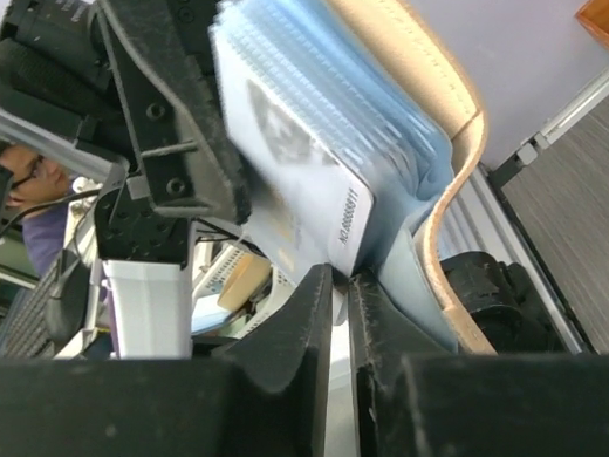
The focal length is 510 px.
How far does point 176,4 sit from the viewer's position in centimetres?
19.2

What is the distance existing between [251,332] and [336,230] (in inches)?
1.90

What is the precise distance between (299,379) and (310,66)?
80mm

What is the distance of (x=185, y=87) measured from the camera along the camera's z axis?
0.161 m

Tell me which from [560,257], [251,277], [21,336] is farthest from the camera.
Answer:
[251,277]

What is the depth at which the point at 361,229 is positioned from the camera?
0.419ft

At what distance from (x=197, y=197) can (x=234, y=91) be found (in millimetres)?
64

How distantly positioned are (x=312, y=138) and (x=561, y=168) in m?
0.539

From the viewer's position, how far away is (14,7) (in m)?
0.248

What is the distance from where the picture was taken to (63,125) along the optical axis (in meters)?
0.291

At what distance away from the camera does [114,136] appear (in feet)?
0.980

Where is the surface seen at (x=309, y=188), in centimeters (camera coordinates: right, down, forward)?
(0.2, -1.1, 13.5)

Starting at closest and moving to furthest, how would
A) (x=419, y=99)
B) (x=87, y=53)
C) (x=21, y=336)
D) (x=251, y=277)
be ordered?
(x=419, y=99) → (x=87, y=53) → (x=21, y=336) → (x=251, y=277)

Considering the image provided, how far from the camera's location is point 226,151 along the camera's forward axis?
15.0cm

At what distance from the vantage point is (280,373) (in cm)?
7.4

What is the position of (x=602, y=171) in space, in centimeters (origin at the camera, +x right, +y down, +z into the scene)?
(32.2, -6.1, 51.8)

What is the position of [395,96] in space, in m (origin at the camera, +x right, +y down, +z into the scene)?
(0.022, -0.031, 0.119)

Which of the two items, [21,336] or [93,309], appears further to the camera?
[21,336]

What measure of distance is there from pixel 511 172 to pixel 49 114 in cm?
55.4

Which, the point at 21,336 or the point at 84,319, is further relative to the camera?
the point at 21,336

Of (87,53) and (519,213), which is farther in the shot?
(519,213)

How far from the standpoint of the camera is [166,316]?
1.257 ft

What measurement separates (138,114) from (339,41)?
0.329 feet
